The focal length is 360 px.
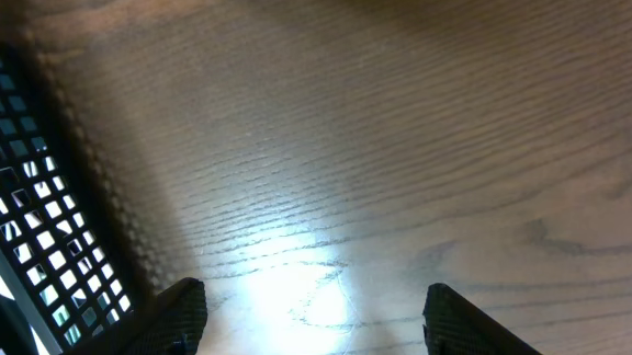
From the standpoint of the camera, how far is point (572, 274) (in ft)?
0.788

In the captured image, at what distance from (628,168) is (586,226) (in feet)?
0.140

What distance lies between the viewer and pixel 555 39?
20.1 centimetres

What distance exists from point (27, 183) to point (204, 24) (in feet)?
0.420

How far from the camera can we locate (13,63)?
0.202m

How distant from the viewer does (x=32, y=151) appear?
0.193 meters

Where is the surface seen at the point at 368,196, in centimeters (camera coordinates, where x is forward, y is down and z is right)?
(22.9, 1.2, 3.3)

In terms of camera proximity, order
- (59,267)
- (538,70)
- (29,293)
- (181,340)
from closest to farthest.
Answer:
(181,340)
(29,293)
(59,267)
(538,70)

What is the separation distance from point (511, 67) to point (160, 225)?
0.790 ft

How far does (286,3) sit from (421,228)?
0.161 m

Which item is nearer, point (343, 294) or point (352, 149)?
point (352, 149)

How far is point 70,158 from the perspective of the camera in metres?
0.223

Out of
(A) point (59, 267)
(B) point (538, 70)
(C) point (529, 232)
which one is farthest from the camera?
(C) point (529, 232)

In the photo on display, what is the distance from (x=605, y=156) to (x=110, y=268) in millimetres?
317

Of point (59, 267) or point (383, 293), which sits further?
point (383, 293)

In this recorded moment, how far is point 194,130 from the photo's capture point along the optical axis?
221mm

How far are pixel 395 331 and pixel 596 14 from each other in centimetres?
23.2

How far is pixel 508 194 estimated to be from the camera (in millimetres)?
226

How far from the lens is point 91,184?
0.231 meters

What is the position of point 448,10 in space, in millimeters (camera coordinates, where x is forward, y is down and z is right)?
(199, -94, 74)

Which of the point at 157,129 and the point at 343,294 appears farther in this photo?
the point at 343,294

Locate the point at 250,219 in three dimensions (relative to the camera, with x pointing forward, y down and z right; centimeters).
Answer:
(23.6, 2.8, -4.3)

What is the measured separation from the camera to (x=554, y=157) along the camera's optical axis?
21.9 cm
